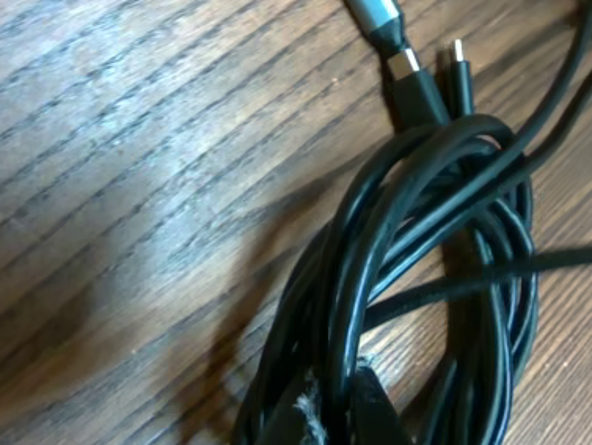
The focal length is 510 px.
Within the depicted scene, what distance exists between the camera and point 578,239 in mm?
180

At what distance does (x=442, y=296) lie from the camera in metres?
0.14

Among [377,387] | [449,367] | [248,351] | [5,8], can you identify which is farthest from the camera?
[449,367]

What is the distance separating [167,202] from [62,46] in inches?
1.54

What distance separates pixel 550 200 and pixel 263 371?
0.405ft

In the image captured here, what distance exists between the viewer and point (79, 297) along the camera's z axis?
114mm

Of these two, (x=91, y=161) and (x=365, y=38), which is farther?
(x=365, y=38)

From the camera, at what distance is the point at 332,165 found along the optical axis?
0.452 feet

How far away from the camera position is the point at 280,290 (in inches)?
5.22

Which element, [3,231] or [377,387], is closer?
[377,387]

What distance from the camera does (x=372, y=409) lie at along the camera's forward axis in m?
0.07

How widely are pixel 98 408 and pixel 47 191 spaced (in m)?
0.05

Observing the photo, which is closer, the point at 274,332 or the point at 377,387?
the point at 377,387

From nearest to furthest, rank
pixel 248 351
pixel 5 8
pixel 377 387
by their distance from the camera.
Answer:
pixel 377 387 < pixel 5 8 < pixel 248 351

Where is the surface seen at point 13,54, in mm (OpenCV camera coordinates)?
(-57, -34, 108)

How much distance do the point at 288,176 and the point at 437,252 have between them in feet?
0.17

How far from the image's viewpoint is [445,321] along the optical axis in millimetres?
155

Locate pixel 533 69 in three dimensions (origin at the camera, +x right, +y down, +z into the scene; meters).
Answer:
(0.083, -0.053, 0.169)

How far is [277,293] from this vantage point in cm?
13.2

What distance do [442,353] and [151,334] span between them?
0.09m

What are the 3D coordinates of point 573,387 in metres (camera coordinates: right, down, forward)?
(0.103, 0.061, 0.181)

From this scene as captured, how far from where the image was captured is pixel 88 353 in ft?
0.38
